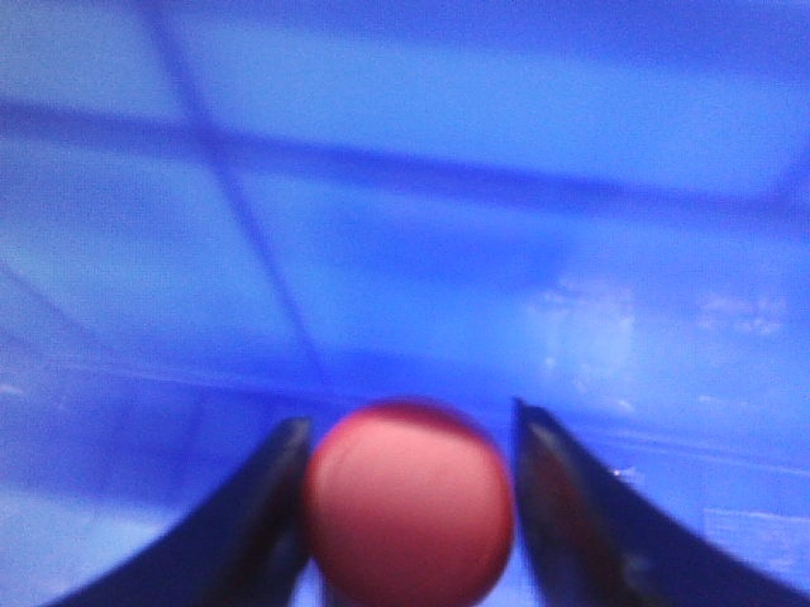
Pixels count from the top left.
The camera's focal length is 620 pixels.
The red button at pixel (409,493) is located 12 mm from the end effector's fingertips.
